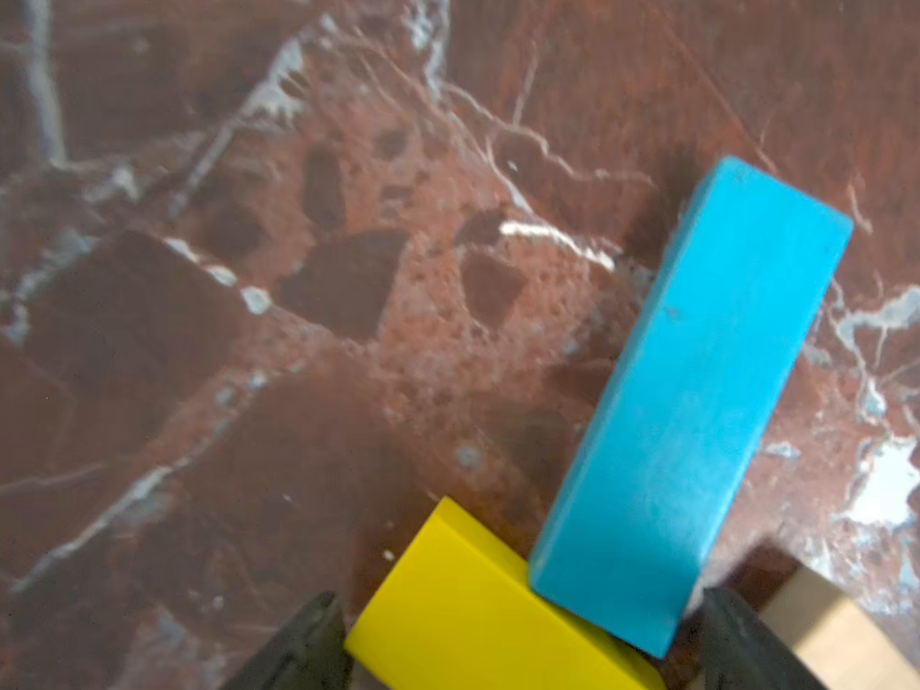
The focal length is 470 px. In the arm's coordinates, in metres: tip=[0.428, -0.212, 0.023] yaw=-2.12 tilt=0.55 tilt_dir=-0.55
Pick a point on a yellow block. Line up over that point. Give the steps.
Yellow block: at (521, 680)
Where the gripper would land: (520, 614)
Gap right in the image ≈ 0.000 m
Gap up in the image ≈ -0.009 m
Image right, in the arm's axes = (cos(yaw), sin(yaw)) = (cos(-2.12), sin(-2.12)) = (-0.522, -0.853)
Image up, in the arm's axes = (-sin(yaw), cos(yaw)) = (0.853, -0.522)
Move = gap right * image right + gap up * image up = 0.000 * (-0.522, -0.853) + (-0.009) * (0.853, -0.522) = (-0.008, 0.005) m
New position = tip + move = (0.428, -0.212) + (-0.008, 0.005) = (0.420, -0.207) m
Length of the move = sqrt((-0.008)^2 + 0.005^2) = 0.009 m
Already lined up (within 0.02 m)? 0.009 < 0.02, so yes
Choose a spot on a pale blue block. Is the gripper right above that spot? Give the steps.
Pale blue block: at (638, 515)
Where the gripper would land: (520, 614)
Gap right in the image ≈ 0.023 m
Gap up in the image ≈ 0.020 m
Image right, in the arm's axes = (cos(yaw), sin(yaw)) = (cos(-2.12), sin(-2.12)) = (-0.522, -0.853)
Image up, in the arm's axes = (-sin(yaw), cos(yaw)) = (0.853, -0.522)
Move = gap right * image right + gap up * image up = 0.023 * (-0.522, -0.853) + 0.020 * (0.853, -0.522) = (0.005, -0.030) m
New position = tip + move = (0.428, -0.212) + (0.005, -0.030) = (0.433, -0.242) m
Length of the move = sqrt(0.005^2 + (-0.030)^2) = 0.030 m
Lined up (within 0.02 m)? 0.030 >= 0.02, so no
